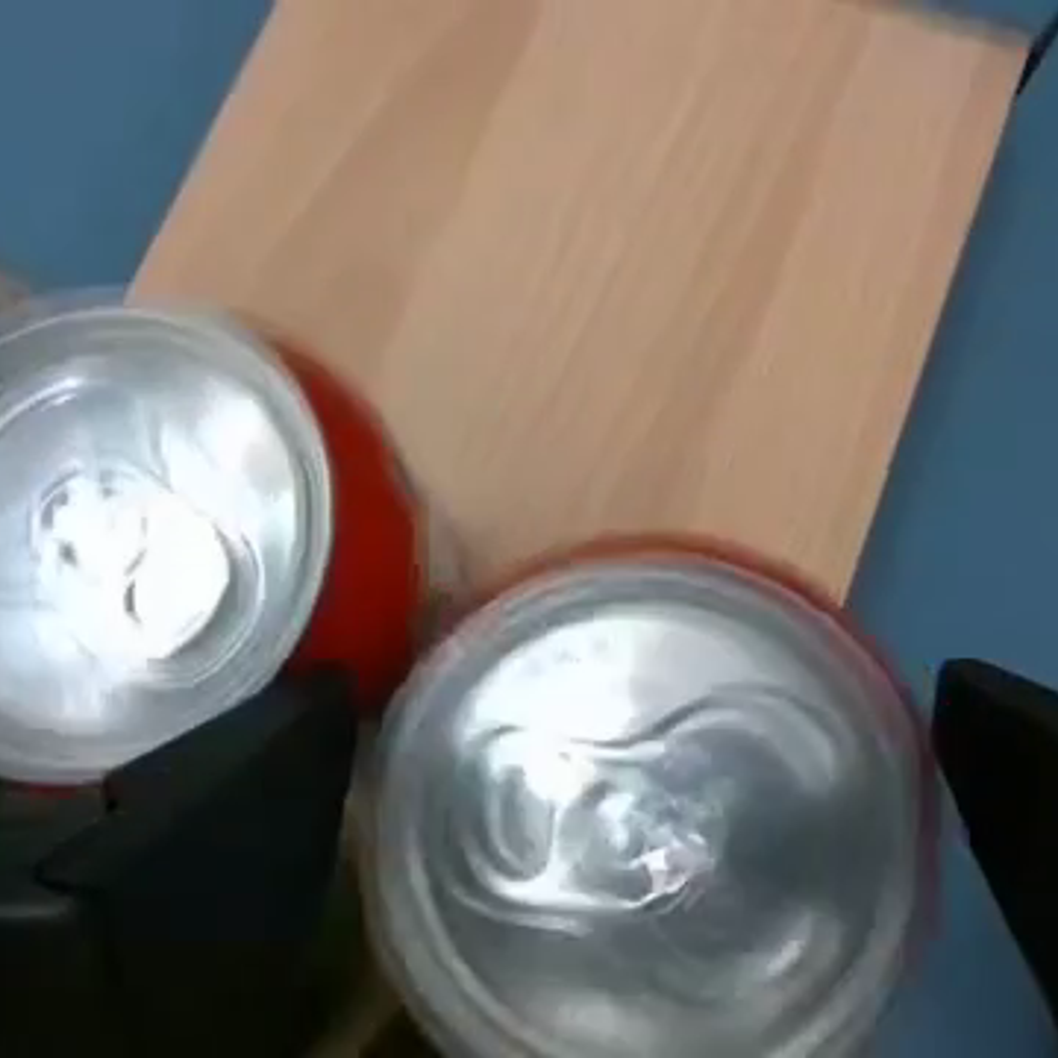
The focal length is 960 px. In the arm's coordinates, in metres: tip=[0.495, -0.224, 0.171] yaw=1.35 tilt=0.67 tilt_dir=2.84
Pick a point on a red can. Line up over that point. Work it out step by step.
Red can: at (642, 809)
Spot straight below the gripper: (643, 705)
Gap right in the picture ≈ -0.002 m
Gap up in the picture ≈ -0.013 m
Picture right, in the arm's axes = (cos(yaw), sin(yaw)) = (cos(1.35), sin(1.35)) = (0.219, 0.976)
Picture up, in the arm's axes = (-sin(yaw), cos(yaw)) = (-0.976, 0.219)
Move = gap right × picture right + gap up × picture up = -0.002 × (0.219, 0.976) + (-0.013) × (-0.976, 0.219) = (0.012, -0.005) m
Target = tip + move = (0.495, -0.224) + (0.012, -0.005) = (0.507, -0.229) m
Length of the move = √(0.012² + (-0.005)²) = 0.013 m
Lined up already (within 0.02 m)? 0.013 < 0.02, so yes
